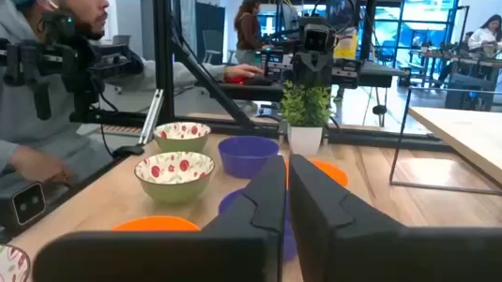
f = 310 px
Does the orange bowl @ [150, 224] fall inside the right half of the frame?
no
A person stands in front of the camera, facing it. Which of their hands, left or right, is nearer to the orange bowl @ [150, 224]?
right
